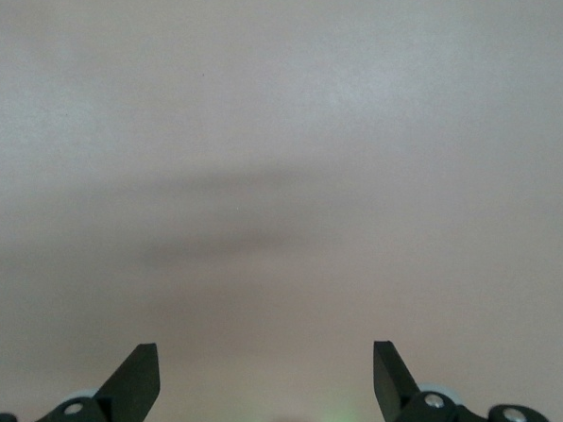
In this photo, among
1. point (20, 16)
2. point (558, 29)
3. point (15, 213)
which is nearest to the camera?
point (558, 29)

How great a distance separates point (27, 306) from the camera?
27.26 inches

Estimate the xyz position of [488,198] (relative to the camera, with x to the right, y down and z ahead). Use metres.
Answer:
(0.338, -0.020, 0.584)

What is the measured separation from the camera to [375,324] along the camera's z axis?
25.70 inches

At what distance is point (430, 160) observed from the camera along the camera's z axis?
577 mm

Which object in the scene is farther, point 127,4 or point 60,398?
point 60,398

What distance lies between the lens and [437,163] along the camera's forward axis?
1.893ft

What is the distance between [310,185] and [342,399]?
425 millimetres

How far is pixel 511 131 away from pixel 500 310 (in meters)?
0.309

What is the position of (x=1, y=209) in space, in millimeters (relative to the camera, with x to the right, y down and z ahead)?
(-491, -3, 647)

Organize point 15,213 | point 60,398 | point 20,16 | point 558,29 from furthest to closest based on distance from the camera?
point 60,398
point 15,213
point 20,16
point 558,29

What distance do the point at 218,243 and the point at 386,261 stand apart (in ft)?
0.956

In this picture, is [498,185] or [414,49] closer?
[414,49]

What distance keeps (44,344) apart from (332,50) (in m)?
0.751

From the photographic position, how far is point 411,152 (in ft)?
1.887

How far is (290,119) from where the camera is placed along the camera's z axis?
576 mm

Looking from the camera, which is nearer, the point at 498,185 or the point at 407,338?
the point at 498,185

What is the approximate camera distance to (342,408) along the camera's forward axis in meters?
0.702

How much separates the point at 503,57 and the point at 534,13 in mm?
67

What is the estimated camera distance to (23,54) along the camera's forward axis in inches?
22.83

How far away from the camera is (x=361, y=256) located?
2.044ft

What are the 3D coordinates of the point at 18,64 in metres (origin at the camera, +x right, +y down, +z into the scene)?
(-0.414, -0.231, 0.584)

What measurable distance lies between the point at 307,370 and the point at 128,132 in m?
0.530
